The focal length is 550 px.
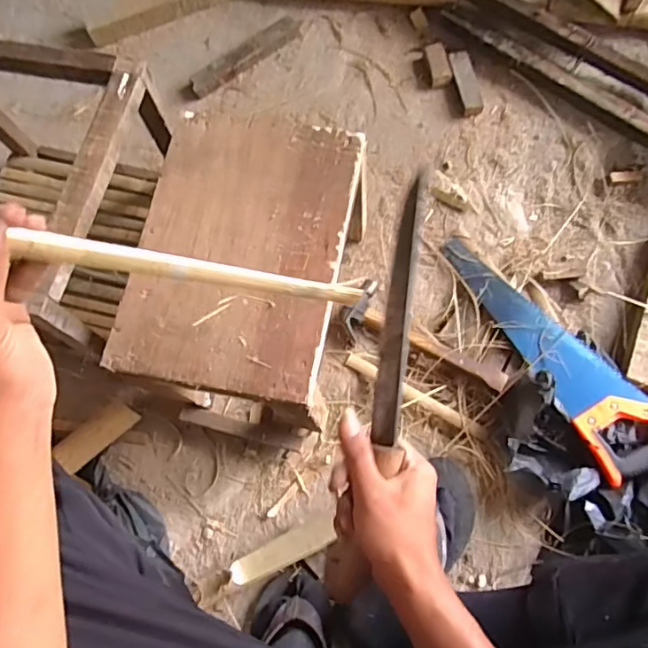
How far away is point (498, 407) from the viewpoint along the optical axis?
75.2 centimetres

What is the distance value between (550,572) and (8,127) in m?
0.94

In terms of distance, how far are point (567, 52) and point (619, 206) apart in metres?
0.26

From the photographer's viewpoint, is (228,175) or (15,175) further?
(15,175)

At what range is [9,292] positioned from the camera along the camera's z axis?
317 mm

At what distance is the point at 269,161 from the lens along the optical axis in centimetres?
64.0

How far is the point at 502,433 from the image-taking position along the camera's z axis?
2.450 ft

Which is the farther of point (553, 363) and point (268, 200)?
point (553, 363)

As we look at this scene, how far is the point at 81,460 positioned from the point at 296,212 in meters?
0.43

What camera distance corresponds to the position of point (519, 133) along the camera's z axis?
880 millimetres

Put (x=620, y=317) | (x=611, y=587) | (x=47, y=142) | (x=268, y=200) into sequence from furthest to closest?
(x=47, y=142) → (x=620, y=317) → (x=268, y=200) → (x=611, y=587)

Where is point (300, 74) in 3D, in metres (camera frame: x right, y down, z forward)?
(-0.037, -0.418, 0.946)

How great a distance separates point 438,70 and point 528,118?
0.546 ft

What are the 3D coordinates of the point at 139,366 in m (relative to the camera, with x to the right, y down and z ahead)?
(-0.192, 0.046, 0.579)

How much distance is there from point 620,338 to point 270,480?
1.781ft

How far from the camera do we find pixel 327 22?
977 millimetres

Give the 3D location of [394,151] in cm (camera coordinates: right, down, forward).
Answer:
(11.5, -27.4, 88.6)

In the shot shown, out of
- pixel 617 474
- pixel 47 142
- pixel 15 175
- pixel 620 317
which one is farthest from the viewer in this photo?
pixel 47 142

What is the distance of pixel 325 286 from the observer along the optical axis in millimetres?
457

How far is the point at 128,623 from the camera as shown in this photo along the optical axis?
36.0 cm

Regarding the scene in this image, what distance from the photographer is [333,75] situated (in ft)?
3.09

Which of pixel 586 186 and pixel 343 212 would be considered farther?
pixel 586 186

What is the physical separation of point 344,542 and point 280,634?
0.967 ft
